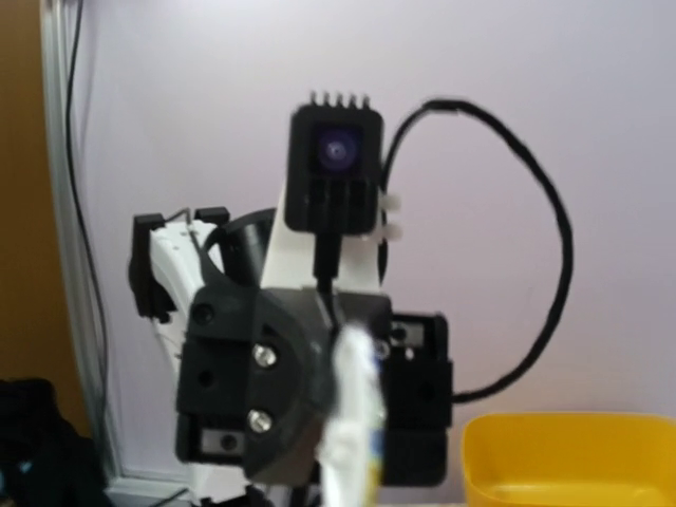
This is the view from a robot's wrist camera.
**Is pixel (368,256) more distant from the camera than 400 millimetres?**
No.

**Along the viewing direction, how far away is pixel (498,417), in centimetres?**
71.7 centimetres.

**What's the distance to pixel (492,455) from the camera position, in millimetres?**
723 millimetres.

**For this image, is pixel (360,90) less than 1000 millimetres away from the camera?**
Yes.

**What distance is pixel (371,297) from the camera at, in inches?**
7.3 inches.

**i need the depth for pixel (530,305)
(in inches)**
27.3 inches.

